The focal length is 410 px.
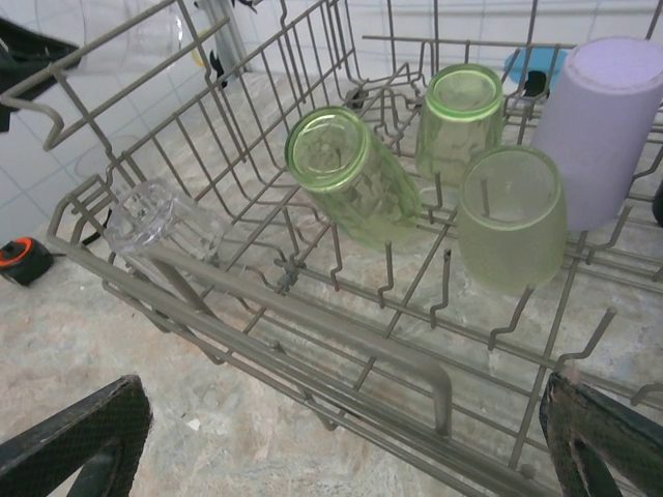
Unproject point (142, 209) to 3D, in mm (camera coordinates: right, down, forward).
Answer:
(-151, -31, 315)

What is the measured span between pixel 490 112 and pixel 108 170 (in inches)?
12.34

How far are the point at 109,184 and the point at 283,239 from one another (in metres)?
0.181

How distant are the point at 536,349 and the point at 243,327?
0.834ft

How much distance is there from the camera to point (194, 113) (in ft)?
2.360

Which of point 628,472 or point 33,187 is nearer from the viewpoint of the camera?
point 628,472

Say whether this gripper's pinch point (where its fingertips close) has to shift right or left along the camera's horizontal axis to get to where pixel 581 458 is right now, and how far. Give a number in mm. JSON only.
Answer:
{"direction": "right", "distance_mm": 47}

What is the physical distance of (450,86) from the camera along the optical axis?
13.86 inches

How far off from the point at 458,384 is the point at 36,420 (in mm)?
370

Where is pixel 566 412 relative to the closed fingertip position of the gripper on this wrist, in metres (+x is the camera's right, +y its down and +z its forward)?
(0.046, -0.001, -0.011)

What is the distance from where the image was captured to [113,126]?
67.5cm

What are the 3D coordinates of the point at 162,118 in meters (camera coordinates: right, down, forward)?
(-0.321, -0.242, 0.745)

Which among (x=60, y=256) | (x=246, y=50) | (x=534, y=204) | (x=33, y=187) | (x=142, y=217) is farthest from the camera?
(x=246, y=50)

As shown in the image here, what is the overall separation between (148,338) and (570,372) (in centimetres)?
37.4

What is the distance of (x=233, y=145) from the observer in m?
0.616

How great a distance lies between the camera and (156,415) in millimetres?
342

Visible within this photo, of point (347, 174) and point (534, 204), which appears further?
point (347, 174)

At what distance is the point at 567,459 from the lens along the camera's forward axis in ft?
0.275

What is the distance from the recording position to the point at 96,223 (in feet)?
1.057

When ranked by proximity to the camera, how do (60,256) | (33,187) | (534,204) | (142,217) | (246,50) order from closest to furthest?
1. (534,204)
2. (142,217)
3. (60,256)
4. (33,187)
5. (246,50)

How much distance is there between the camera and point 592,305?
33.1 centimetres

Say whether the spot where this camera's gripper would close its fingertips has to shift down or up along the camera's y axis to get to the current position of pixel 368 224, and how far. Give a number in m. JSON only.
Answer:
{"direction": "up", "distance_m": 0.055}

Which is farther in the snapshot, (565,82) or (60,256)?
(60,256)

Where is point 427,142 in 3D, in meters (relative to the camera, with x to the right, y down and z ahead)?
(0.085, -0.099, 0.374)

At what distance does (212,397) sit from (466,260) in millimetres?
238

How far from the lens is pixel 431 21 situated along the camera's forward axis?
57.9 centimetres

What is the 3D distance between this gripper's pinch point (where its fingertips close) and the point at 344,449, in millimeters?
229
